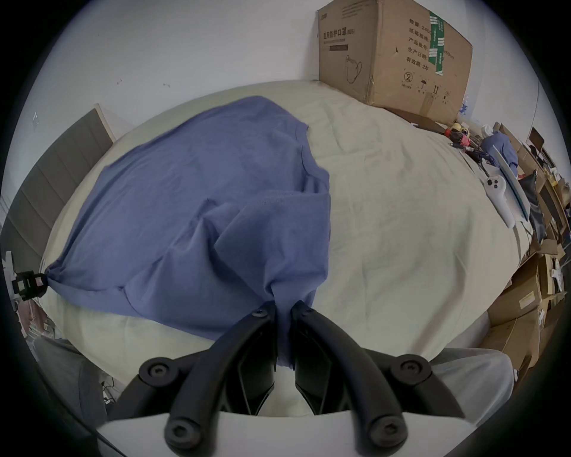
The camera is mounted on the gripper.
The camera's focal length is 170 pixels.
**Need depth of the spot at (x=389, y=181) from the camera. Measure in mm. Roughly is fine.**
197

**Need depth of the spot at (x=365, y=339) from the camera. Measure in mm. Roughly is fine.**
106

**Need depth of the spot at (x=414, y=127) from the camera. Measure in mm. Roughly is fine.**
326

**Need depth of the spot at (x=412, y=206) from the camera. Measure in mm. Roughly is fine.**
173

